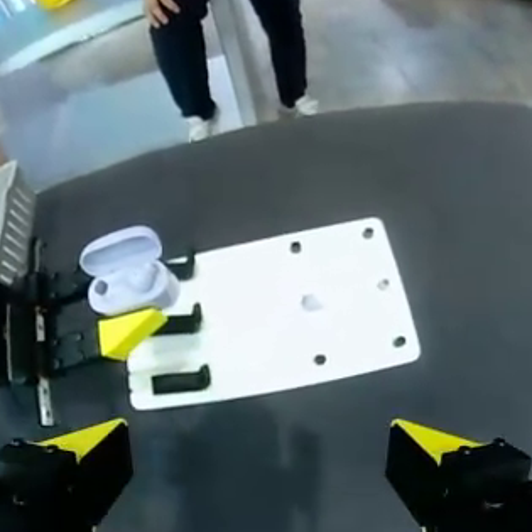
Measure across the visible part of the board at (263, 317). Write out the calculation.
Actual size ≈ 15.9 cm
Edge pixels: (249, 243), (278, 390)
Apparent size = √((278 − 249)² + (390 − 243)²) = 150 px
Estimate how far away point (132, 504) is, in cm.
31.4
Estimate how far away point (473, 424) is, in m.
0.31
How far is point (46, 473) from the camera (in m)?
0.06
